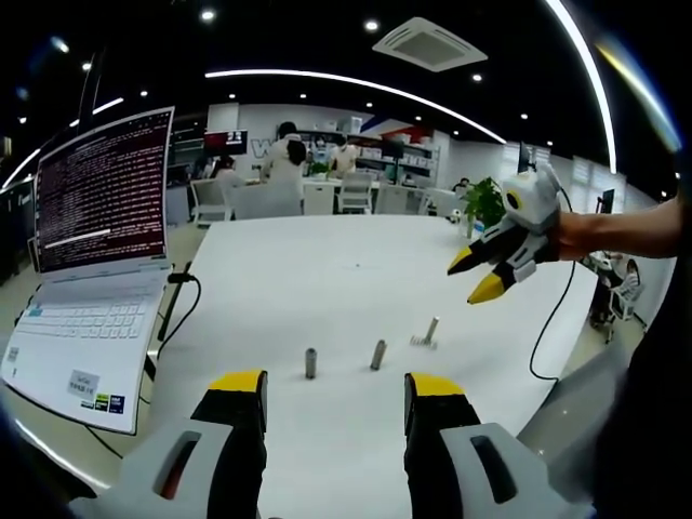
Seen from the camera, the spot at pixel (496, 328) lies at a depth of 0.43 metres.
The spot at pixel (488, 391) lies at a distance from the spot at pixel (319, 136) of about 5.89 metres.
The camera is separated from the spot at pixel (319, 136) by 4.96 metres.
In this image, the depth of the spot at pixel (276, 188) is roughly 1.27 metres.
